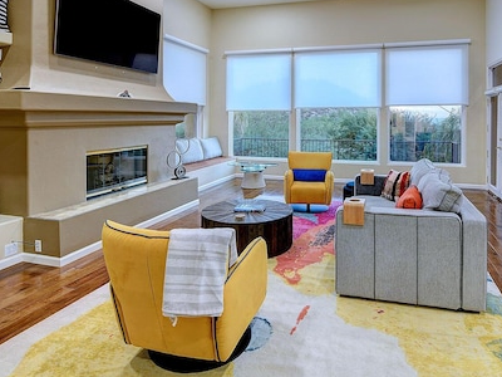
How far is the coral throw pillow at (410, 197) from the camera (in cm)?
310.5
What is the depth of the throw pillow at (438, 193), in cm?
280.7
